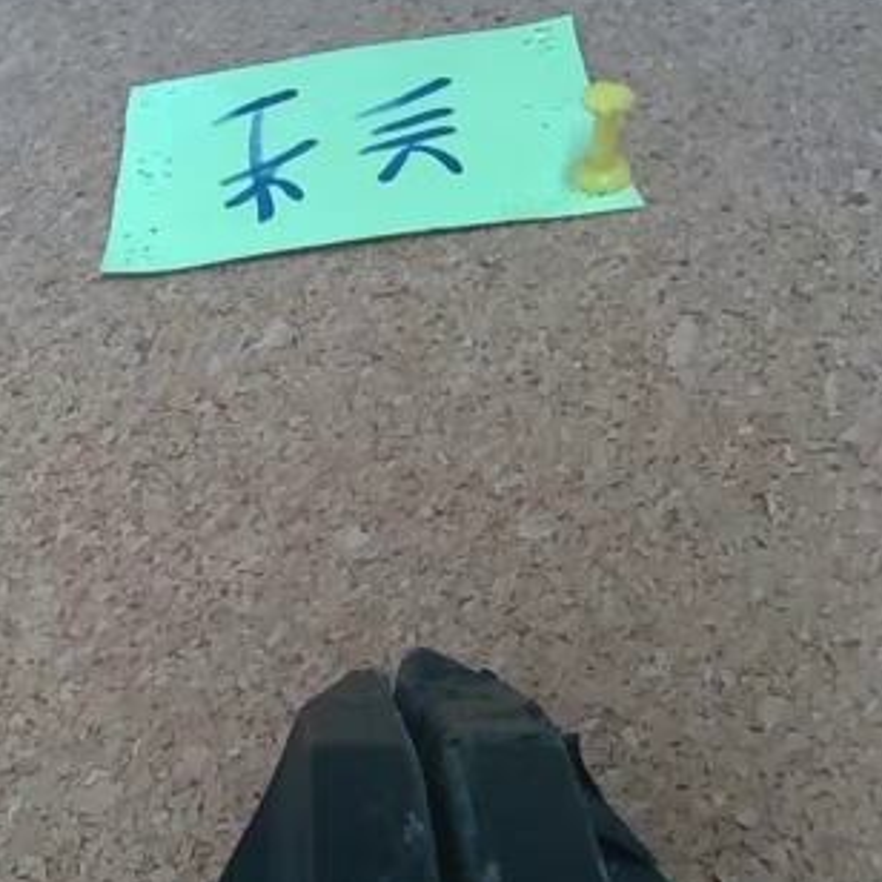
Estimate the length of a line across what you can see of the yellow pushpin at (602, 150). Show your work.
True size ≈ 1.4 cm
Endpoints: (600, 193), (607, 82)
Size in pixels = √((607 − 600)² + (193 − 82)²) = 111 px
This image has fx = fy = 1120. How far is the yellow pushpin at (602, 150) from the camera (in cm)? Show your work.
Depth = focal length × true size / size in pixels = 1120 × 1.4 / 111 = 14.1 cm
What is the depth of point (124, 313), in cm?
14.9
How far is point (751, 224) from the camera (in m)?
0.141
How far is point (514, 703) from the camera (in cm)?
8.9
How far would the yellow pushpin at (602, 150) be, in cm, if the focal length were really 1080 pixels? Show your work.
Depth = focal length × true size / size in pixels = 1080 × 1.4 / 111 = 13.6 cm
